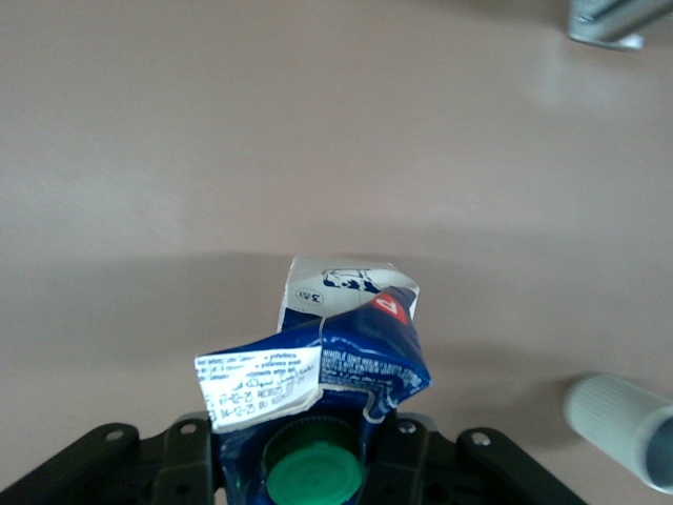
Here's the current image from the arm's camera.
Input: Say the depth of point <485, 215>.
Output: 41.9 cm
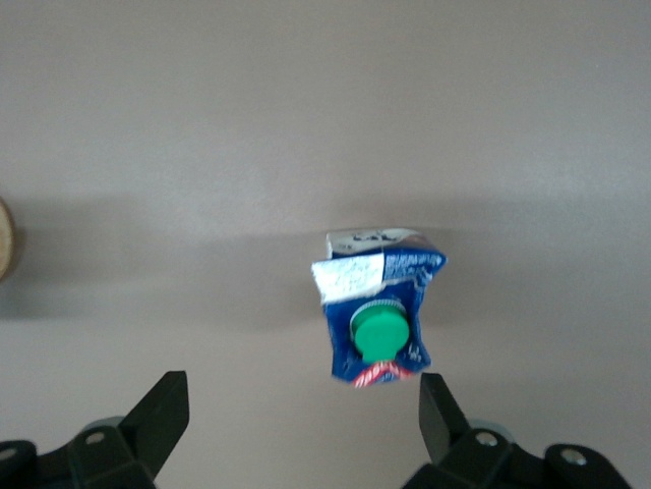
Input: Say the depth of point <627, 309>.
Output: 39.8 cm
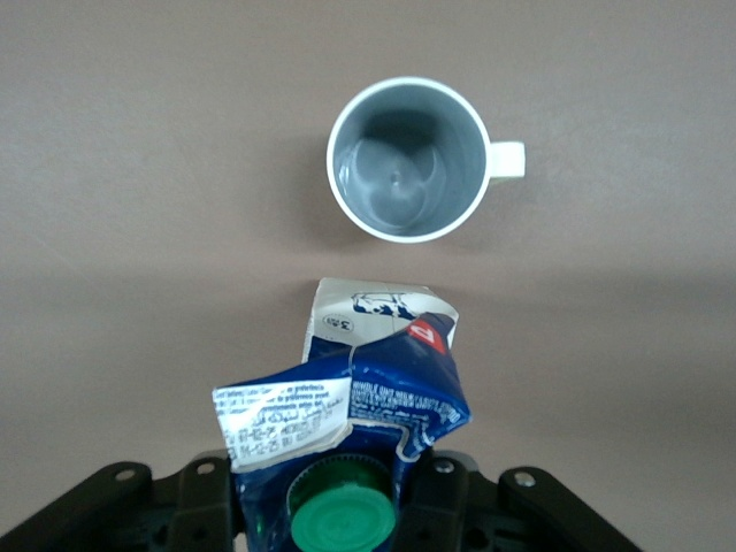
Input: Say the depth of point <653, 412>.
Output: 34.3 cm
